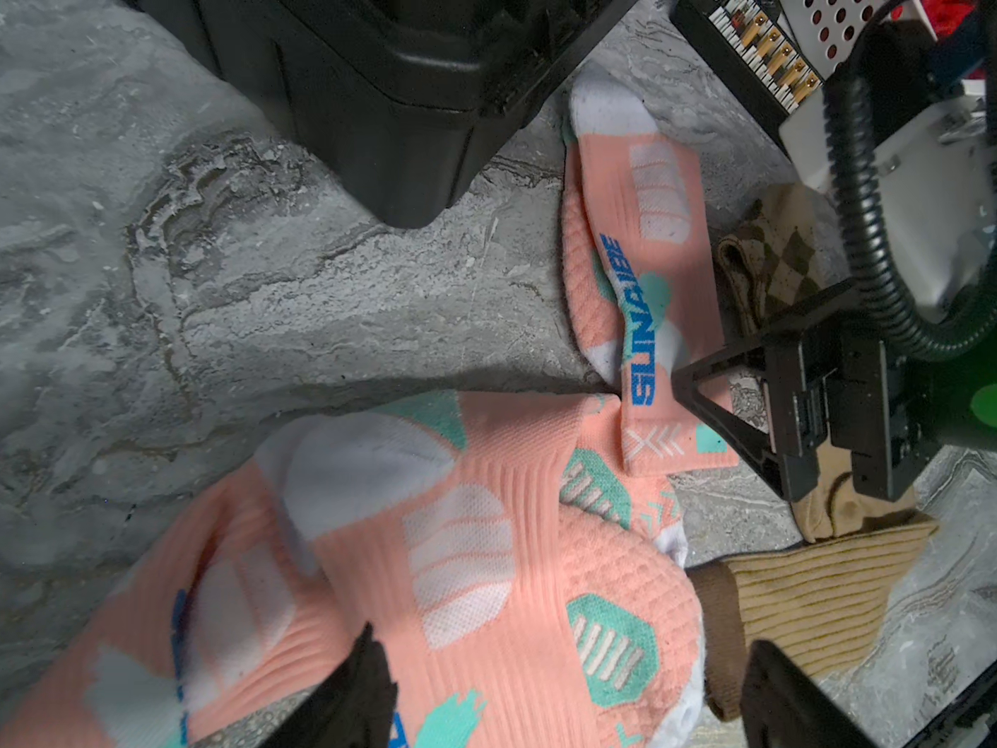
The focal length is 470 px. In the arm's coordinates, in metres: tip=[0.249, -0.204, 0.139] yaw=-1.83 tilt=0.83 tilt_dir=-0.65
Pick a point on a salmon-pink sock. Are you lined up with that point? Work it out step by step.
Salmon-pink sock: pixel (459, 558)
Where the gripper would land, going straight down: (467, 608)
Error right in the image ≈ -0.006 m
Error up in the image ≈ 0.018 m
Image right, in the arm's axes = (cos(yaw), sin(yaw)) = (cos(-1.83), sin(-1.83)) = (-0.256, -0.967)
Image up, in the arm's axes = (-sin(yaw), cos(yaw)) = (0.967, -0.256)
Move = error right * image right + error up * image up = -0.006 * (-0.256, -0.967) + 0.018 * (0.967, -0.256) = (0.019, 0.001) m
Target = tip + move = (0.249, -0.204) + (0.019, 0.001) = (0.268, -0.203) m
Distance to move = sqrt(0.019^2 + 0.001^2) = 0.019 m
Lined up (within 0.02 m)? 0.019 < 0.02, so yes
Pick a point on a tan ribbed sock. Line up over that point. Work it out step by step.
Tan ribbed sock: pixel (819, 588)
Where the gripper would land, going straight down: (467, 608)
Error right in the image ≈ 0.203 m
Error up in the image ≈ 0.001 m
Image right, in the arm's axes = (cos(yaw), sin(yaw)) = (cos(-1.83), sin(-1.83)) = (-0.256, -0.967)
Image up, in the arm's axes = (-sin(yaw), cos(yaw)) = (0.967, -0.256)
Move = error right * image right + error up * image up = 0.203 * (-0.256, -0.967) + 0.001 * (0.967, -0.256) = (-0.051, -0.197) m
Target = tip + move = (0.249, -0.204) + (-0.051, -0.197) = (0.198, -0.401) m
Distance to move = sqrt((-0.051)^2 + (-0.197)^2) = 0.203 m
Lined up already (within 0.02 m)? 0.203 >= 0.02, so no
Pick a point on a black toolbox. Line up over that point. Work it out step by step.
Black toolbox: pixel (379, 95)
Where the gripper would land, going straight down: (467, 608)
Error right in the image ≈ -0.051 m
Error up in the image ≈ 0.144 m
Image right, in the arm's axes = (cos(yaw), sin(yaw)) = (cos(-1.83), sin(-1.83)) = (-0.256, -0.967)
Image up, in the arm's axes = (-sin(yaw), cos(yaw)) = (0.967, -0.256)
Move = error right * image right + error up * image up = -0.051 * (-0.256, -0.967) + 0.144 * (0.967, -0.256) = (0.152, 0.012) m
Target = tip + move = (0.249, -0.204) + (0.152, 0.012) = (0.401, -0.192) m
Distance to move = sqrt(0.152^2 + 0.012^2) = 0.152 m
Lined up already (within 0.02 m)? 0.152 >= 0.02, so no
